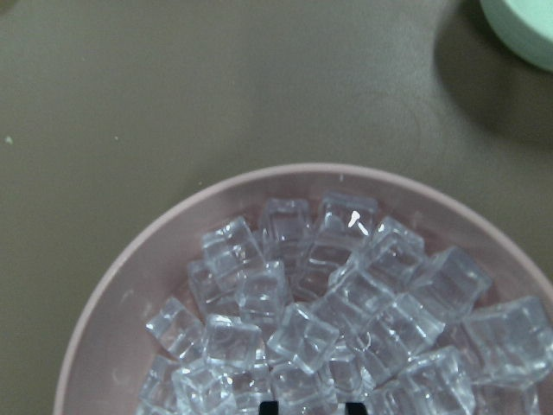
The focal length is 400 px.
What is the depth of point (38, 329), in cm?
26.3
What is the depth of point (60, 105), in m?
0.288
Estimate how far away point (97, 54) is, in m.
0.290
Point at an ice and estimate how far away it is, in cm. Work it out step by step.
Position in the image: (177, 328)
Edge pixels: (159, 312), (200, 351)
Apparent size = sqrt((200 - 159)^2 + (351 - 312)^2) = 57 px
Actual size ≈ 2.7 cm
Distance from the camera = focal length * actual size / apparent size = 400 * 2.7 / 57 = 18.9 cm
